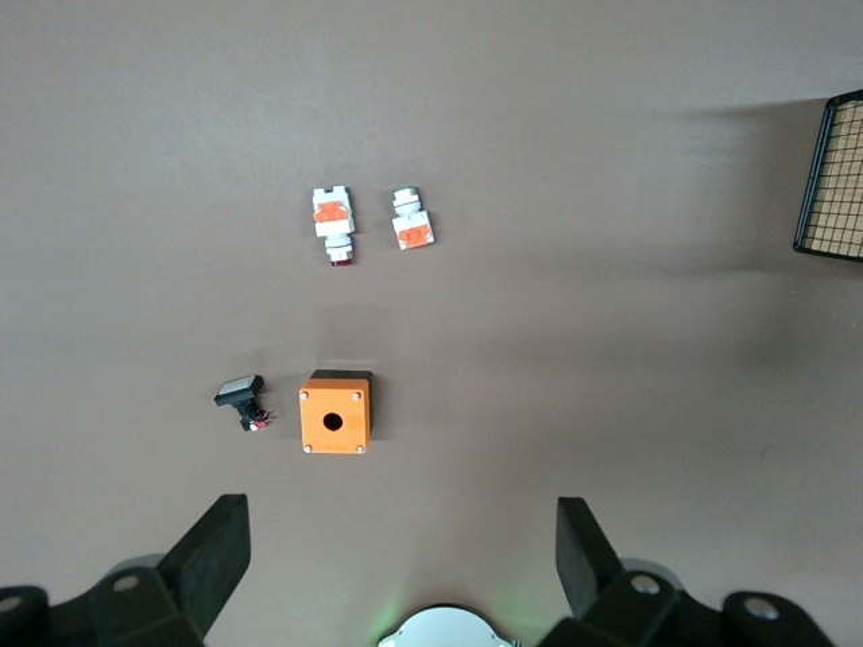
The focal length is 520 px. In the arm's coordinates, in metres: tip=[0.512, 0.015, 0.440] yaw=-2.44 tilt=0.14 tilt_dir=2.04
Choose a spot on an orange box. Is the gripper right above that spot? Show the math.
Orange box: pixel (333, 414)
Going straight down, the gripper lands at: (438, 298)
Offset right in the image ≈ -0.120 m
Offset up in the image ≈ -0.123 m
Image right, in the arm's axes = (cos(yaw), sin(yaw)) = (cos(-2.44), sin(-2.44)) = (-0.764, -0.645)
Image up, in the arm's axes = (-sin(yaw), cos(yaw)) = (0.645, -0.764)
Move = offset right × image right + offset up × image up = -0.120 × (-0.764, -0.645) + (-0.123) × (0.645, -0.764) = (0.012, 0.171) m
New position = tip + move = (0.512, 0.015) + (0.012, 0.171) = (0.524, 0.186) m
Length of the move = √(0.012² + 0.171²) = 0.171 m
Lined up (within 0.02 m)? 0.171 ≥ 0.02, so no
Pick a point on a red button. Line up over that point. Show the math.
Red button: pixel (333, 221)
Going straight down, the gripper lands at: (438, 298)
Offset right in the image ≈ -0.108 m
Offset up in the image ≈ 0.089 m
Image right, in the arm's axes = (cos(yaw), sin(yaw)) = (cos(-2.44), sin(-2.44)) = (-0.764, -0.645)
Image up, in the arm's axes = (-sin(yaw), cos(yaw)) = (0.645, -0.764)
Move = offset right × image right + offset up × image up = -0.108 × (-0.764, -0.645) + 0.089 × (0.645, -0.764) = (0.140, 0.002) m
New position = tip + move = (0.512, 0.015) + (0.140, 0.002) = (0.652, 0.017) m
Length of the move = √(0.140² + 0.002²) = 0.140 m
Lined up before the move (within 0.02 m)? 0.140 ≥ 0.02, so no
